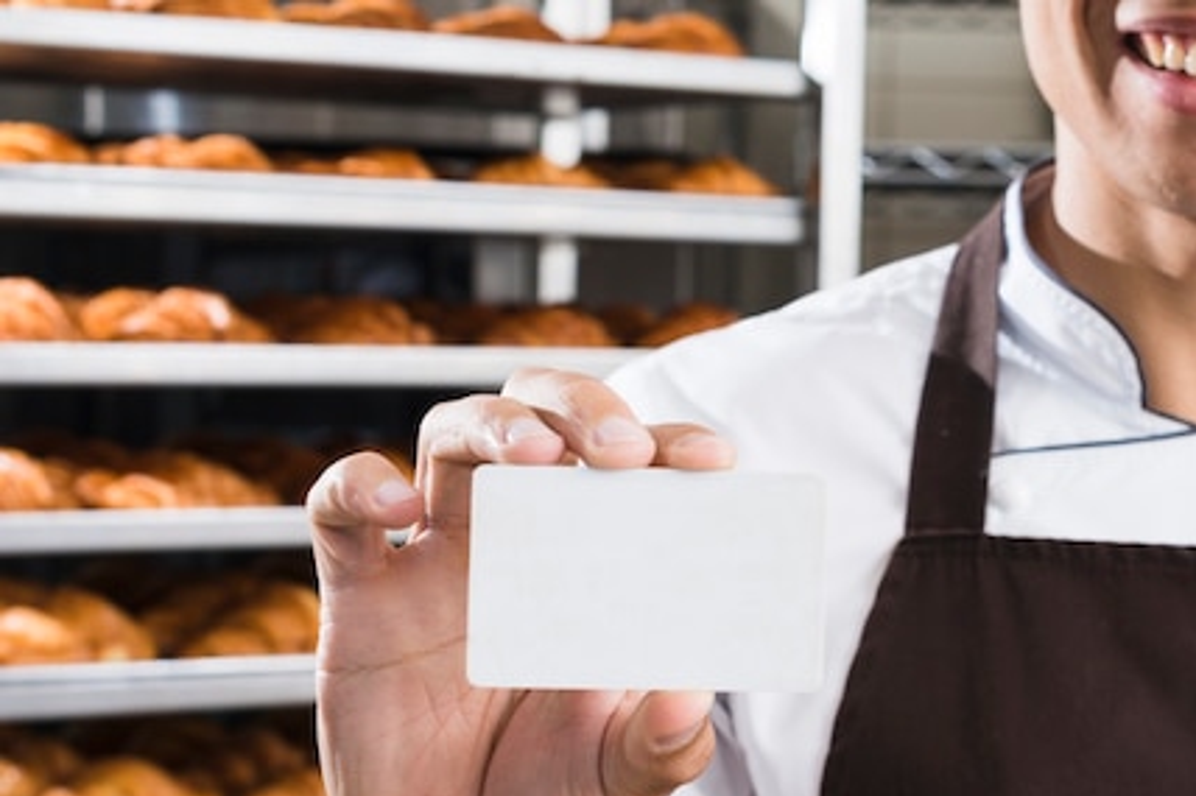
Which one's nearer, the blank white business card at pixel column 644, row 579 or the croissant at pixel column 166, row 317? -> The blank white business card
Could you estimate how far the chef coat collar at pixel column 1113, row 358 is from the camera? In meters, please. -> Roughly 1.27 m
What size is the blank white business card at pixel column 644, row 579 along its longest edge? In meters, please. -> Roughly 0.10 m
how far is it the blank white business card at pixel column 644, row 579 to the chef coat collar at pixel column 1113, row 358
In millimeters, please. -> Roughly 341 mm
